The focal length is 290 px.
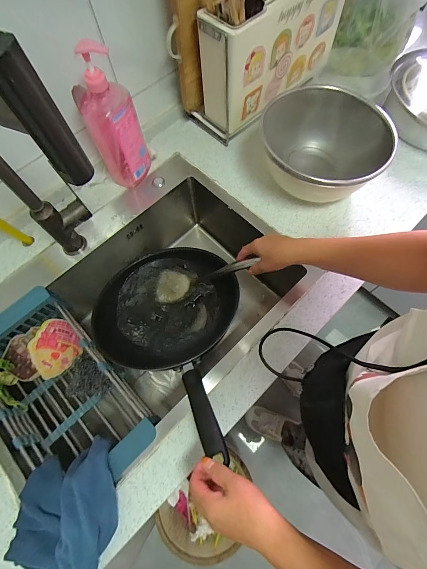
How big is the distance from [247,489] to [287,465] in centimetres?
92.6

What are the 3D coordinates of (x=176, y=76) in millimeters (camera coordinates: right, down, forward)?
(-83, -467, 653)

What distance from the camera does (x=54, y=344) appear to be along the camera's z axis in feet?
1.90

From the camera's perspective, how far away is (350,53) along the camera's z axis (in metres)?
0.72

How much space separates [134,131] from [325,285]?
1.589ft

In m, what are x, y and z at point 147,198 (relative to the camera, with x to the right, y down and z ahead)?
(-0.157, -0.206, 0.695)

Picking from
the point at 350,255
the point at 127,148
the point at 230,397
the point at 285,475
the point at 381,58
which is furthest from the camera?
the point at 285,475

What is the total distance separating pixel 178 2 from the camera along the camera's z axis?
1.631 feet

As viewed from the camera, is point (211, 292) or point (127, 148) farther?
point (211, 292)

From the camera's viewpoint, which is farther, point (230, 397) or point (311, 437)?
point (230, 397)

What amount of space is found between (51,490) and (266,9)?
0.87 metres

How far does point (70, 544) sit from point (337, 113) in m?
0.88

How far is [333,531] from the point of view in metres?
1.02

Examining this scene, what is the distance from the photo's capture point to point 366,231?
0.61 metres

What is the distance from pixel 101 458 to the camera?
18.45 inches

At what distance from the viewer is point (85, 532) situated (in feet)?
1.36

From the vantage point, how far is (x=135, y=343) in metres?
0.67

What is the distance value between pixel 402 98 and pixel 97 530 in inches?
39.59

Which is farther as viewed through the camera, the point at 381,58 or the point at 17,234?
the point at 381,58

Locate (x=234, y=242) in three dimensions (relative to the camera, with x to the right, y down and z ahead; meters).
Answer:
(0.054, -0.110, 0.756)

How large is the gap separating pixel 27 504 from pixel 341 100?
0.92 metres

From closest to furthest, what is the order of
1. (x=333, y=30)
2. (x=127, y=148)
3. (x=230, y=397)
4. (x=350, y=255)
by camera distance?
(x=350, y=255), (x=230, y=397), (x=127, y=148), (x=333, y=30)

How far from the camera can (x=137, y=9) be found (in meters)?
0.61
